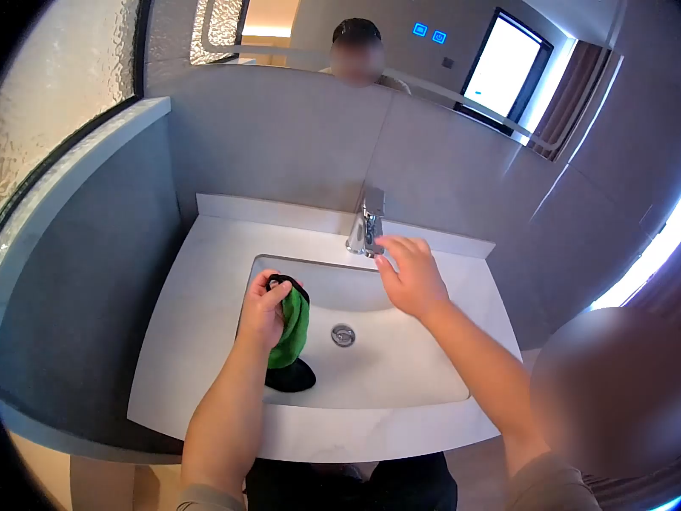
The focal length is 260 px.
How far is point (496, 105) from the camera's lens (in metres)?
1.750

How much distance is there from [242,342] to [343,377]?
0.231m

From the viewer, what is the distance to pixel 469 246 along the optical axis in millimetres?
669

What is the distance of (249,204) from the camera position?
563 millimetres

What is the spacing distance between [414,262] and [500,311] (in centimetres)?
36.7

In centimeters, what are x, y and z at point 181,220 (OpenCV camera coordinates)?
(-36.8, -7.8, 51.8)

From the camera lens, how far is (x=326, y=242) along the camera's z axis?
0.610m

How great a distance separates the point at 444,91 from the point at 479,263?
0.476m

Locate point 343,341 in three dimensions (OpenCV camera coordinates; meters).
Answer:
(0.006, 0.206, 0.602)

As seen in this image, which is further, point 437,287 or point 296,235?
point 296,235

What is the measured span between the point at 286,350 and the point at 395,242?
0.262 metres

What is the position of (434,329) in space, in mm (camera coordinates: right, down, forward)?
(125, 100, 326)

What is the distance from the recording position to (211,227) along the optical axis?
0.571 metres

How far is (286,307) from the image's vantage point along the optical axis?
1.348 feet

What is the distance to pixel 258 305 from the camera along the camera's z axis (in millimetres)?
369

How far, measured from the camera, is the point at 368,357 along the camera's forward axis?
1.743 feet

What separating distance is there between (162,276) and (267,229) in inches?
10.33

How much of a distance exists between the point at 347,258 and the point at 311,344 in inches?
8.69

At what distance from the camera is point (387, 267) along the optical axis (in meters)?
0.368
